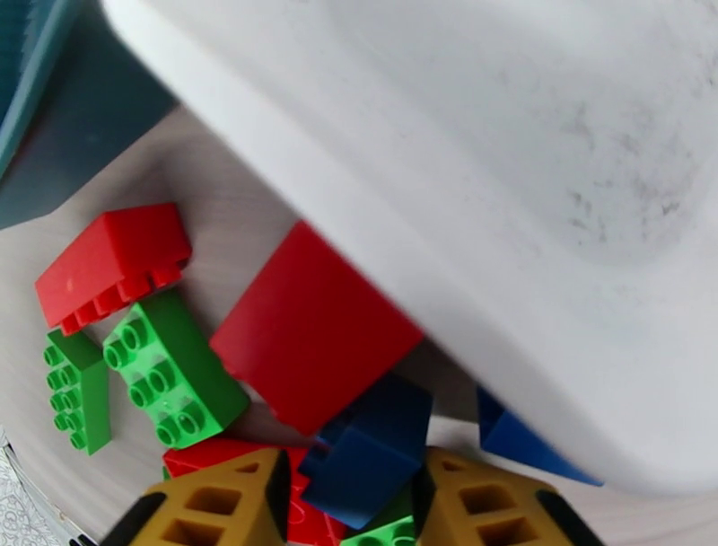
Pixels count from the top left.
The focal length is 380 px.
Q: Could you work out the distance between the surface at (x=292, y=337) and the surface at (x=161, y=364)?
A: 5.8 cm
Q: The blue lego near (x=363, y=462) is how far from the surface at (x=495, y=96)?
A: 9.1 cm
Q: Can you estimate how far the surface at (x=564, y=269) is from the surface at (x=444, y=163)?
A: 4.0 cm
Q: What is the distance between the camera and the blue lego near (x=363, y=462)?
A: 7.8 cm
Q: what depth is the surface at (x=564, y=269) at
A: 8.4 cm
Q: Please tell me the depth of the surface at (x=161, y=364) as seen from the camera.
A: 10.2 cm
